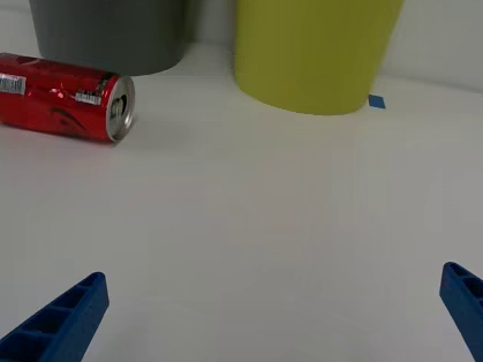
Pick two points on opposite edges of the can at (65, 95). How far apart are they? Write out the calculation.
Real size ~ 5.4 cm
Endpoints: (59, 134), (70, 65)
Size in pixels = sqrt((70 - 59)**2 + (134 - 65)**2) = 70 px
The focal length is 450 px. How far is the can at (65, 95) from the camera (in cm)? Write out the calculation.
Depth = focal length * real size / size in pixels = 450 * 5.4 / 70 = 34.7 cm
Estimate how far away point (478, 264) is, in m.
0.298
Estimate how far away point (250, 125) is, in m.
0.424
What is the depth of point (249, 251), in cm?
27.4
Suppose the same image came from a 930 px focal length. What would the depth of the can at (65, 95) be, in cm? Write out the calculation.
Depth = focal length * real size / size in pixels = 930 * 5.4 / 70 = 71.7 cm
